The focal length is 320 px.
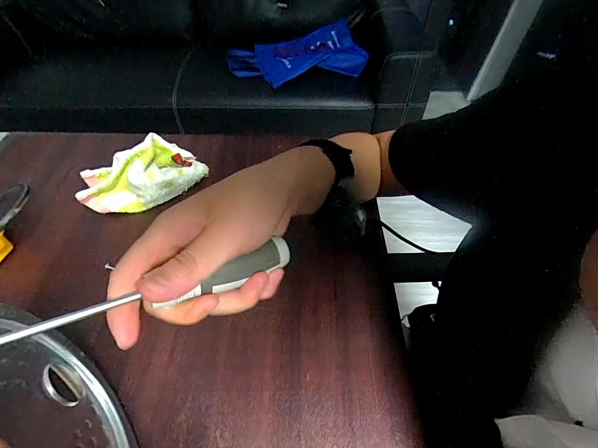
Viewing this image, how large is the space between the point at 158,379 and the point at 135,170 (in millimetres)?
249

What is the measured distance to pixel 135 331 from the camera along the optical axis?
172mm

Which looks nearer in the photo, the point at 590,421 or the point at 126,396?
the point at 590,421

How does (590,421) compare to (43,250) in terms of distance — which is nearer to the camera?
(590,421)

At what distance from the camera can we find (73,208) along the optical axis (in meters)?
0.44

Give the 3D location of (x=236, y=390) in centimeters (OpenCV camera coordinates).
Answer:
(-5.8, 15.4, 29.4)

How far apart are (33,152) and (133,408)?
477 millimetres

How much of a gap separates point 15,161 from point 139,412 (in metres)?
0.47

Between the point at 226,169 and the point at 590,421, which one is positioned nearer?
the point at 590,421

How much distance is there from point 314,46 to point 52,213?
1.345 ft

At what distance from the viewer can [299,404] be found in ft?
0.95

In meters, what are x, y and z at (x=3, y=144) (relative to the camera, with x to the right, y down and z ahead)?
(-0.504, -0.135, 0.540)

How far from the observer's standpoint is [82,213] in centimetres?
43.1

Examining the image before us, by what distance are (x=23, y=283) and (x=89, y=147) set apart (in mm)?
253

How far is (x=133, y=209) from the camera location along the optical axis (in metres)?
0.43

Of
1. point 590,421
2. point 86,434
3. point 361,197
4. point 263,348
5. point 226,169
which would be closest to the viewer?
point 590,421

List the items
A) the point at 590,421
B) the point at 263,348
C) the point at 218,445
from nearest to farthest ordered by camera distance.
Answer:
the point at 590,421 → the point at 218,445 → the point at 263,348

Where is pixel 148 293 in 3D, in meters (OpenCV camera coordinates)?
(-0.071, 0.033, 0.149)

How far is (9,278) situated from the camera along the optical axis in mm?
378

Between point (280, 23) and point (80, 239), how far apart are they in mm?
354

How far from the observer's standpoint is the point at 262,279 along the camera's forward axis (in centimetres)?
19.9

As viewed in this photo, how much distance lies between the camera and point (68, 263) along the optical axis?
38.9 cm

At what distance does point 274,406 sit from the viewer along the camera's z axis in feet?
0.94
